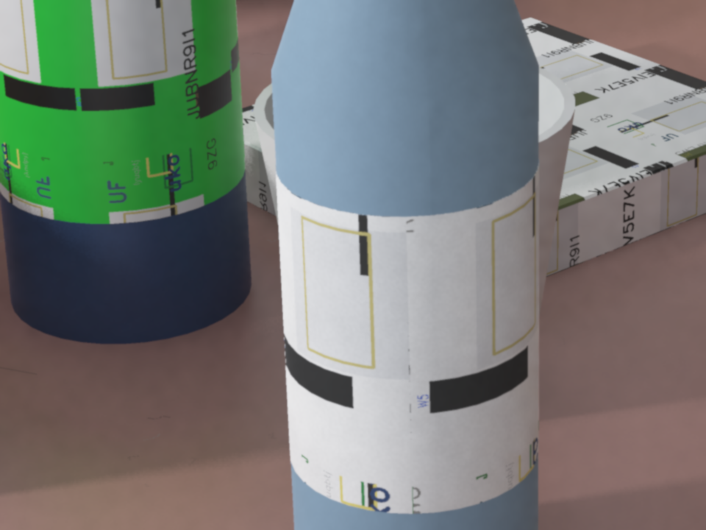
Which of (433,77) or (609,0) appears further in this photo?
(609,0)

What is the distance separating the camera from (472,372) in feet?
1.752

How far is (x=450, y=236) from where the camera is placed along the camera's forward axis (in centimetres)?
51.8

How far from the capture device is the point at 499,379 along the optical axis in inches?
21.24

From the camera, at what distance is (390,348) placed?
52.8cm

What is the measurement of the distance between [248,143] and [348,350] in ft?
0.894

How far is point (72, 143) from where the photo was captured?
0.688m

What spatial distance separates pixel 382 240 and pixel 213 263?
8.15 inches

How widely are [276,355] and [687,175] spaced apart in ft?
0.519

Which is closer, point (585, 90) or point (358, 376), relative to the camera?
point (358, 376)

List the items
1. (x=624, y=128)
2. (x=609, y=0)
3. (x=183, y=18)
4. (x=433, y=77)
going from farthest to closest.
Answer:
(x=609, y=0) > (x=624, y=128) > (x=183, y=18) > (x=433, y=77)

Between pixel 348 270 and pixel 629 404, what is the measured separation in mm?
173

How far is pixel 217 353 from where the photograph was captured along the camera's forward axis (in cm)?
70.8

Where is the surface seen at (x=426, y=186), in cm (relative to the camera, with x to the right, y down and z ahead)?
(1.6, -1.7, 51.1)

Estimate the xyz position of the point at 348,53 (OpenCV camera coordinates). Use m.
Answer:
(-0.001, -0.045, 0.506)

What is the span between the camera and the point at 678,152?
30.58 inches

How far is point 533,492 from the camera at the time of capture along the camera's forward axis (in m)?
0.567

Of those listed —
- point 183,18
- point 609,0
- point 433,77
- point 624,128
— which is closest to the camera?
point 433,77

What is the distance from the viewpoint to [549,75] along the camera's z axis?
2.185 feet

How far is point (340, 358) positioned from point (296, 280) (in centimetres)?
2.1

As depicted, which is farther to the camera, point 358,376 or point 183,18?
point 183,18

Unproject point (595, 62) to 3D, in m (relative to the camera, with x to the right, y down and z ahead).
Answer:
(0.087, -0.073, 0.853)

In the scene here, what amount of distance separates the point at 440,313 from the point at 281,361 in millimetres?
183
